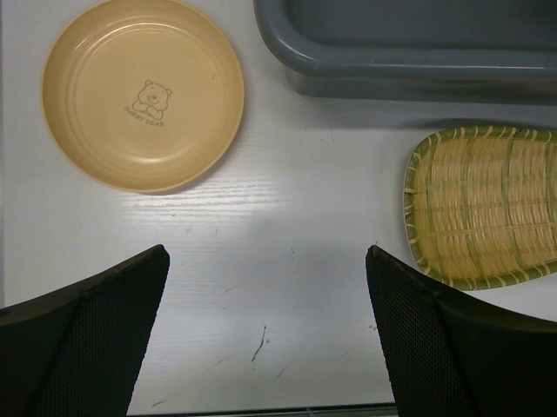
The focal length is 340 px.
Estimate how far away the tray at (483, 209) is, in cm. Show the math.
Real span ≈ 16.6 cm
Opposite edges: (480, 126), (480, 289)
Apparent span = 289 - 126 = 163 px
Depth = focal length × real span / apparent span = 340 × 16.6 / 163 = 34.6 cm
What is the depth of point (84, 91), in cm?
34.5
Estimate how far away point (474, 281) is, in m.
0.346
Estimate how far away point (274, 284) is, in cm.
36.2
